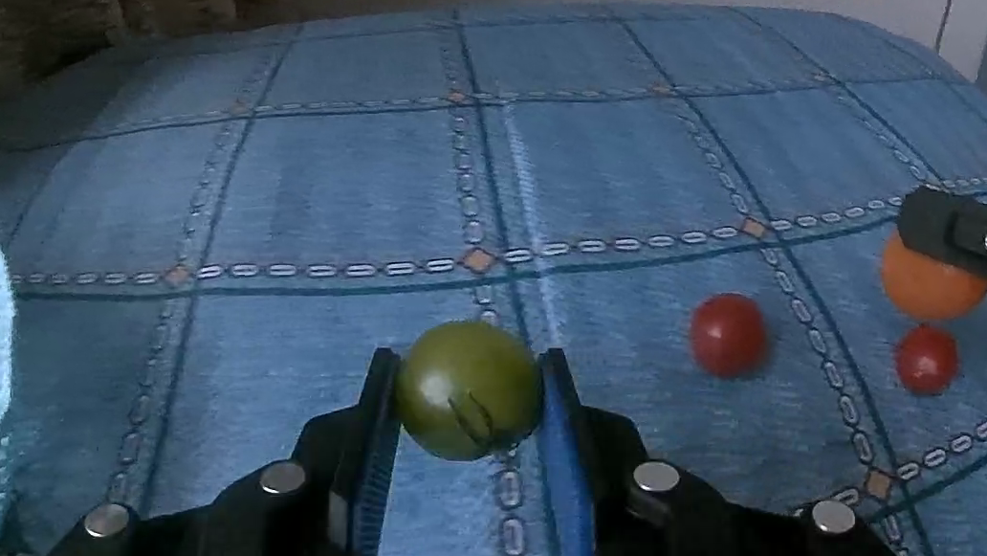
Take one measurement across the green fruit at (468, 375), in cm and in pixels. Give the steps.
Real span ≈ 2.7 cm
Endpoints: (468, 321), (468, 459)
Apparent span = 459 - 321 = 138 px
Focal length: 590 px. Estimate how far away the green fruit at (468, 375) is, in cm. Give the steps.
Distance = focal length * real span / apparent span = 590 * 2.7 / 138 = 11.5 cm
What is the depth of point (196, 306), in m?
0.22
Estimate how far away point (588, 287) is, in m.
0.23
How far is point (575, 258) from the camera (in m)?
0.24
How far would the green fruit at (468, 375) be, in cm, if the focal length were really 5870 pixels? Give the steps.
Distance = focal length * real span / apparent span = 5870 * 2.7 / 138 = 114.8 cm
